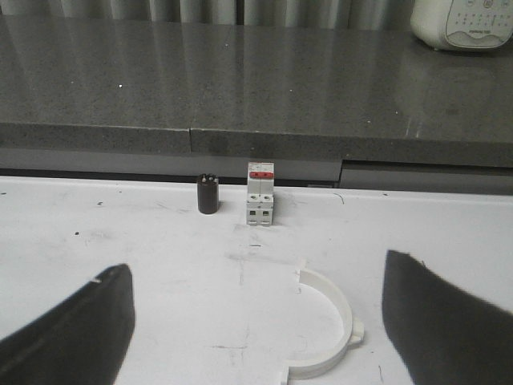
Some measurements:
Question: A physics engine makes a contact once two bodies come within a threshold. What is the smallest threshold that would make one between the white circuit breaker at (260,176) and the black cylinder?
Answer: About 41 mm.

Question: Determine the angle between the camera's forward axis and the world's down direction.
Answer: About 54 deg.

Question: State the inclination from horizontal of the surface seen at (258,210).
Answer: About 88 deg.

